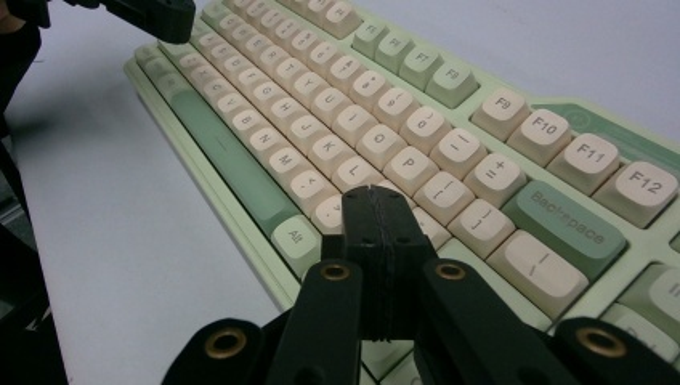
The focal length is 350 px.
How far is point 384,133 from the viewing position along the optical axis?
15.8 cm

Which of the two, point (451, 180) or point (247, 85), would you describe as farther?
point (247, 85)

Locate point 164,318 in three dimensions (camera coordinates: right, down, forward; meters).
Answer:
(-0.082, 0.059, 0.162)

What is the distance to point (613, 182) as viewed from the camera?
0.121 meters

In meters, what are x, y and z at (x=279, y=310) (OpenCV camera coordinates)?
(-0.026, 0.052, 0.154)

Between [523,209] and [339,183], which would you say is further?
[339,183]

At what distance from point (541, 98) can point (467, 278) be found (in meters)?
0.127

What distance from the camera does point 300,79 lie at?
18.9 cm

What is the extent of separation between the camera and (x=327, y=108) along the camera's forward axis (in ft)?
0.571

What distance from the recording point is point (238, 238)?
0.154 m

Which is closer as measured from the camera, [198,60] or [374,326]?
[374,326]

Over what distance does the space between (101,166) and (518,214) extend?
0.244 m

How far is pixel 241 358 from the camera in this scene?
0.164ft

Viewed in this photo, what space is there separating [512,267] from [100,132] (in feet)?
0.889

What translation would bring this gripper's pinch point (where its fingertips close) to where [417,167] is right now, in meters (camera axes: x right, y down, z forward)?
(0.024, -0.017, 0.033)

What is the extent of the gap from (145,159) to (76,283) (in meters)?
0.081

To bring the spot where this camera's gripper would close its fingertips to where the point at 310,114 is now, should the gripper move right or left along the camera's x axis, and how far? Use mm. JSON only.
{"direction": "left", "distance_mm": 24}

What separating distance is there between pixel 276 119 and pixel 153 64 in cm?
11.4

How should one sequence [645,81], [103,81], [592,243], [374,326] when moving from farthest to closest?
[103,81] → [645,81] → [592,243] → [374,326]

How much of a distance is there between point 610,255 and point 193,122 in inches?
7.73

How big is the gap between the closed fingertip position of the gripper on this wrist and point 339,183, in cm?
4.3

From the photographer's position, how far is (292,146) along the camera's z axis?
170 millimetres

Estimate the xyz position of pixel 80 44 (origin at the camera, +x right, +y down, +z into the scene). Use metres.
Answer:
(-0.240, -0.138, 0.322)

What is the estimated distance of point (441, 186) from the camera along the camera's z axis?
0.139 meters

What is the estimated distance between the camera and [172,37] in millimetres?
178

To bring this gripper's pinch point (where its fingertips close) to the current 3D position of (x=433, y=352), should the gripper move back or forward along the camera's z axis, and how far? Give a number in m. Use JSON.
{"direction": "back", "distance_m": 0.050}

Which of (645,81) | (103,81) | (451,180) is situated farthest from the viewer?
(103,81)
